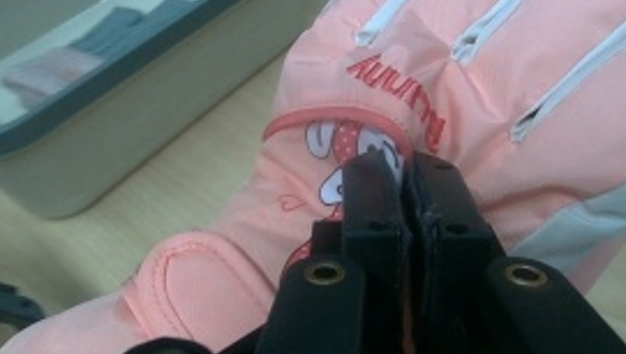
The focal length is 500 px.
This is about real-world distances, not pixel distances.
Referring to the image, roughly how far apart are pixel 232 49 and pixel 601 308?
278 mm

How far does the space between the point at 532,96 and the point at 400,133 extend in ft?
0.10

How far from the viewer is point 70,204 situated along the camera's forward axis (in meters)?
0.32

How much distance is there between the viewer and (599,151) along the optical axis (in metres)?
0.09

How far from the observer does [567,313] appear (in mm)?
60

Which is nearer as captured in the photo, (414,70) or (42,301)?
(414,70)

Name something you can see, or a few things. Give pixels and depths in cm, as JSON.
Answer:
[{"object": "padded pink glove", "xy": [504, 70], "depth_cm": 10.9}]

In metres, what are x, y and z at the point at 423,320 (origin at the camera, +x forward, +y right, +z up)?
(0.079, 0.018, -0.023)

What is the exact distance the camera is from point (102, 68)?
0.894 feet

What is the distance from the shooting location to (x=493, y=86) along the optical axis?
4.37 inches

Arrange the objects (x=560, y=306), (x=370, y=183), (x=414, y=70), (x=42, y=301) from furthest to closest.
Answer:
(x=42, y=301) > (x=414, y=70) > (x=370, y=183) > (x=560, y=306)

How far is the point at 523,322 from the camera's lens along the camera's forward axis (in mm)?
59

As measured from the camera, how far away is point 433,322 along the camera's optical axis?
78mm

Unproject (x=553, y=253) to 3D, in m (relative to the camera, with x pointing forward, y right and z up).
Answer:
(0.107, 0.053, -0.017)

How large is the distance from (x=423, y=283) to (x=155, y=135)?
0.29 m

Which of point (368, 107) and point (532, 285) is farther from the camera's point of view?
point (368, 107)

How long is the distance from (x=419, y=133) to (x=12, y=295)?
206 millimetres

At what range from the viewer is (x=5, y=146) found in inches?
10.16
